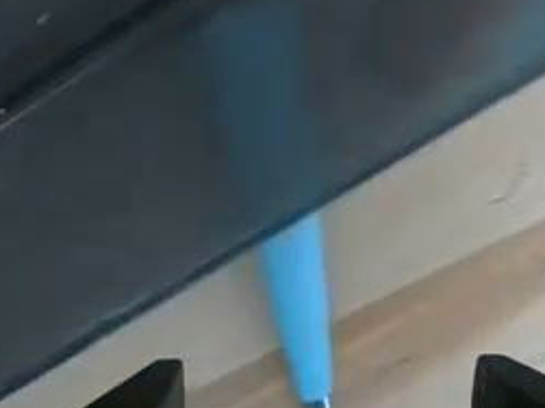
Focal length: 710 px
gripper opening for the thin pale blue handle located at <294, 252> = 0.012 meters
